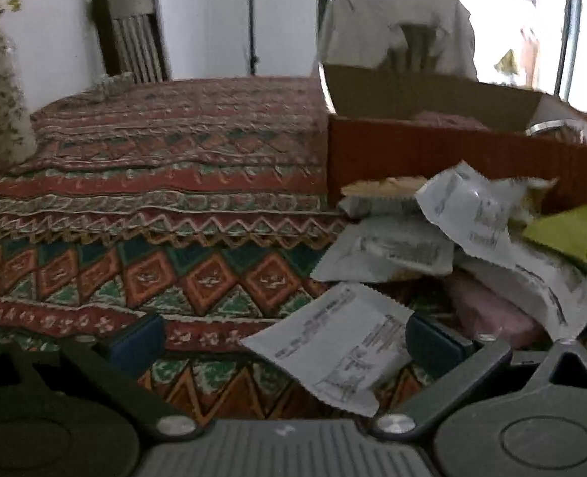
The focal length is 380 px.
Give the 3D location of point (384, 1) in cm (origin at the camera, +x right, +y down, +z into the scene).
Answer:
(29.9, -76.6, 102.4)

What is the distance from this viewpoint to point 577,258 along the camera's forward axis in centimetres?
17.0

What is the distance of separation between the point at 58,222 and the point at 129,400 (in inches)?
9.95

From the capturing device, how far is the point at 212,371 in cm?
16.4

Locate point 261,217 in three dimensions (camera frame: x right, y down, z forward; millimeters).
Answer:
(-23, -15, 270)

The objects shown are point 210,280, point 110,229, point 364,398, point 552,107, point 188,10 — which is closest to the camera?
point 364,398

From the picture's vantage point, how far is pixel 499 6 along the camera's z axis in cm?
285.7

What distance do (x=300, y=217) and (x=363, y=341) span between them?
125 millimetres

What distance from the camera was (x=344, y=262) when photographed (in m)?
0.218

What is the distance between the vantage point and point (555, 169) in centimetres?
24.8

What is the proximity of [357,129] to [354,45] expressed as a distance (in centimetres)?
103.6

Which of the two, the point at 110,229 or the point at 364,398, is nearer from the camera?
the point at 364,398

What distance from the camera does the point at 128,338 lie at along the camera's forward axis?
10.3 cm

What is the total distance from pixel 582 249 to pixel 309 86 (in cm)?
52.3

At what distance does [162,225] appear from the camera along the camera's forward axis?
25.9cm

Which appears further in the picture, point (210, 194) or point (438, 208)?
point (210, 194)

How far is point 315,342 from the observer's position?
6.49 inches

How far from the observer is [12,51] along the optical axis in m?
0.309

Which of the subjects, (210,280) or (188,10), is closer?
(210,280)

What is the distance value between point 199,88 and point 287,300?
0.517m

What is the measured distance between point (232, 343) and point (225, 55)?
1881mm

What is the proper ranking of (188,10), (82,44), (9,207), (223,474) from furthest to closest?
(188,10), (82,44), (9,207), (223,474)

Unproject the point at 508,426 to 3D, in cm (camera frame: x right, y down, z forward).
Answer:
(3.9, 3.5, 5.4)
